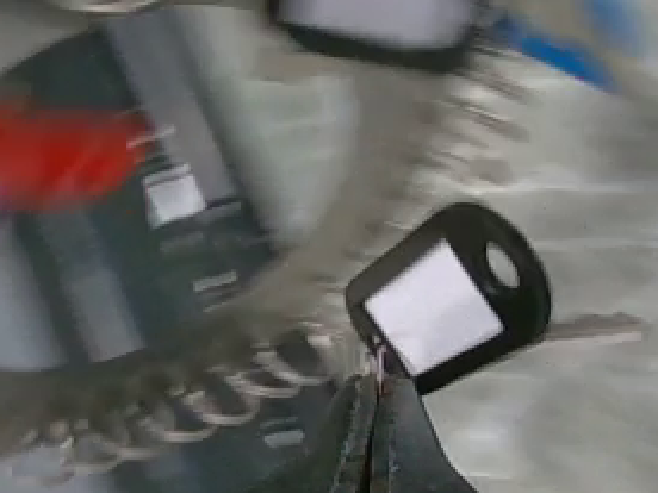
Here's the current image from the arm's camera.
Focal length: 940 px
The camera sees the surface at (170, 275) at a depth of 37.0 centimetres.
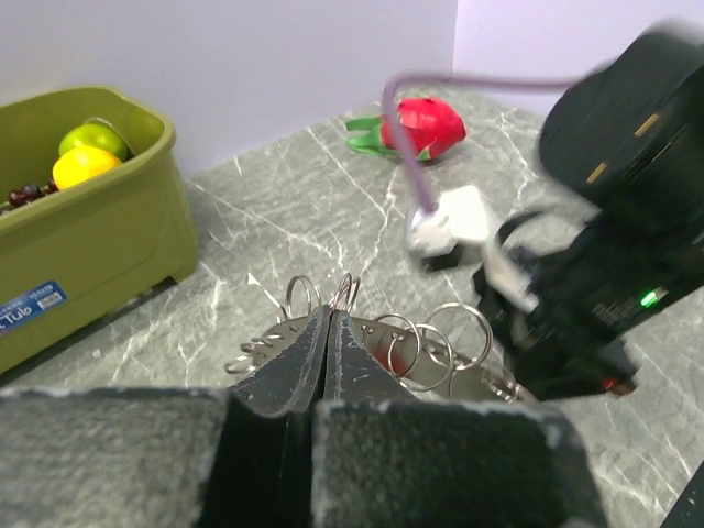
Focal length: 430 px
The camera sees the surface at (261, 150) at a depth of 74.0 centimetres.
